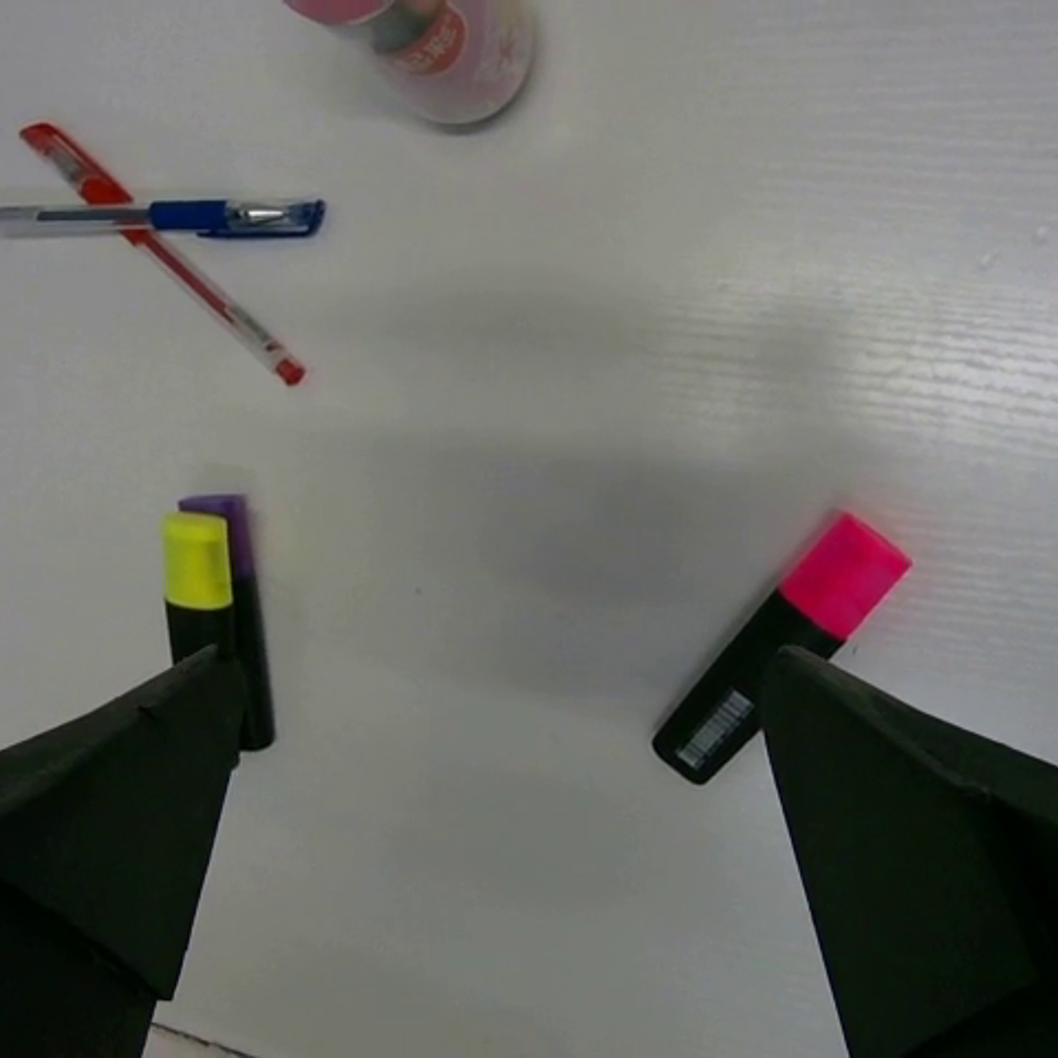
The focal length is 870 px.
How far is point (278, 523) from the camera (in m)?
0.34
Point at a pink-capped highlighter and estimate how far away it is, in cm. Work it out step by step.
Position in the image: (849, 571)
Edges: (680, 771), (879, 535)
Span in pixels = sqrt((879 - 680)^2 + (771 - 535)^2) = 309 px
Physical span: about 10.3 cm
Distance from the camera = focal length * physical span / span in pixels = 870 * 10.3 / 309 = 29.0 cm
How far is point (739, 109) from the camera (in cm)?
26.5
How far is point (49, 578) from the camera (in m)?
0.38
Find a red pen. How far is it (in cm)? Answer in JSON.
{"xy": [42, 137], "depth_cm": 33.3}
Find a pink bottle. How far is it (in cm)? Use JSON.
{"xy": [459, 56], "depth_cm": 23.8}
